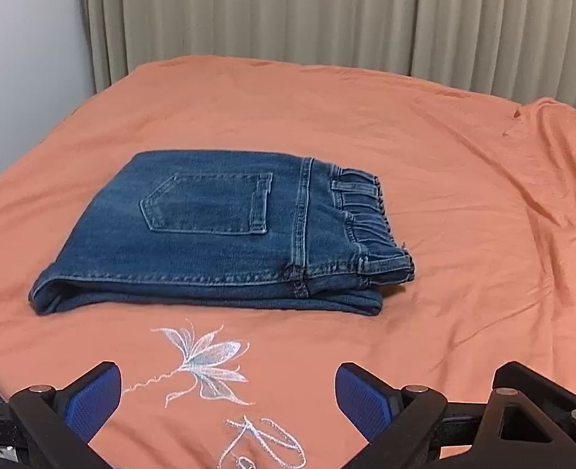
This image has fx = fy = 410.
Distance between the point at x=337, y=48 and the orange bed sheet at x=475, y=243 please
Use cm.
139.1 centimeters.
If I'm looking through this camera, how far away is the point at x=233, y=28 (cm)?
163.5 centimeters.
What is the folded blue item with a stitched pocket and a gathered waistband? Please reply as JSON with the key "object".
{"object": "folded jeans"}
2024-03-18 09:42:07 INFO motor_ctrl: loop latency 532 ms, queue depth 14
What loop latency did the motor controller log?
532 ms
Can you tell me which is farther away, the point at x=303, y=199 or the orange bed sheet at x=475, y=243?
The orange bed sheet at x=475, y=243.
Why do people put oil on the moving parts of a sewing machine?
Oil reduces friction and wear so the parts move smoothly.
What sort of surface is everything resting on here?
It looks like a bed covered with an orange sheet that has white floral designs.
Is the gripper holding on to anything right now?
No, nothing
